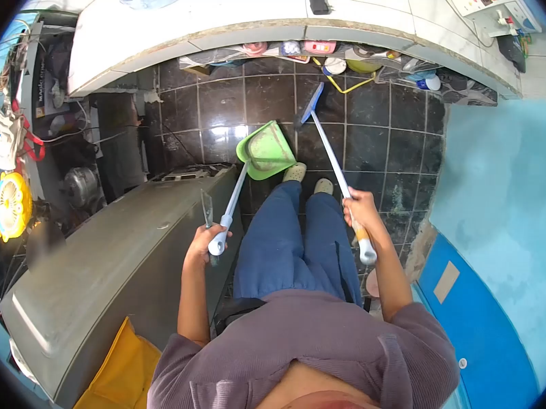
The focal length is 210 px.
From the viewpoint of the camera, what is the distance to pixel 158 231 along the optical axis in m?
0.553

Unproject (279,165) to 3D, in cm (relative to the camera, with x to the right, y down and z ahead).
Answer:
(3.8, -23.4, 123.4)

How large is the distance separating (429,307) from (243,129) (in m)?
3.146

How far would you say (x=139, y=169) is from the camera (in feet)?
3.913

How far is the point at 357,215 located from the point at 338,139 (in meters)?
0.889

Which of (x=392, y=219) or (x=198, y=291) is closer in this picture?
(x=198, y=291)

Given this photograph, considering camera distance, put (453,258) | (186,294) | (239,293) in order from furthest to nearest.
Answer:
(453,258)
(239,293)
(186,294)

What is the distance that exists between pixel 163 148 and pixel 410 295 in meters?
1.529

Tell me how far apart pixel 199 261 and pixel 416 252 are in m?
1.759

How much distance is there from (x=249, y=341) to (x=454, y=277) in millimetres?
1586

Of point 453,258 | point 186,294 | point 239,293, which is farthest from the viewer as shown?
point 453,258

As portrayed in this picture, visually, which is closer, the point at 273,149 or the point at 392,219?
the point at 273,149

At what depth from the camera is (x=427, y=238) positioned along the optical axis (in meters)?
1.371

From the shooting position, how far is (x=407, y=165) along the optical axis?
1.199 metres

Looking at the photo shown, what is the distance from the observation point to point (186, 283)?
0.416m

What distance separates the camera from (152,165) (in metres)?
1.282

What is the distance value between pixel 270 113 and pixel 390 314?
1.138 m

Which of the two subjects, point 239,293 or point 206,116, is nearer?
point 239,293

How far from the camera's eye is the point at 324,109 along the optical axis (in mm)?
1121

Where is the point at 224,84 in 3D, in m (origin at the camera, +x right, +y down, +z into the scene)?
(-0.298, -0.720, 1.098)

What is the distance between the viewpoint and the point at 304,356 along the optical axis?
0.193 meters

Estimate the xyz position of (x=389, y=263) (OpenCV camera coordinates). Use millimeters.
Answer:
(248, 129, 388)

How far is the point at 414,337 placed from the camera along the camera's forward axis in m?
0.179
